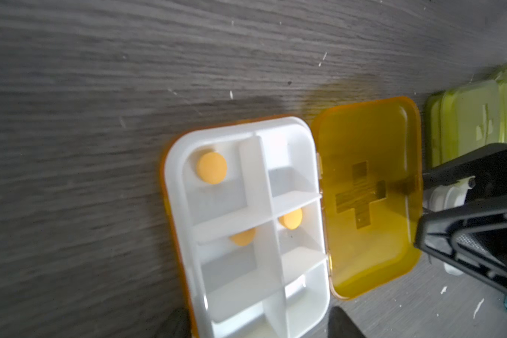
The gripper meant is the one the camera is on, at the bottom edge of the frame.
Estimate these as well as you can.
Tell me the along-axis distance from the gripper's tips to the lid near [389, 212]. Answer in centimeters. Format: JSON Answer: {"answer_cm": 6.0}
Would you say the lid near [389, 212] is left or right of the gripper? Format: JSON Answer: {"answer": "right"}
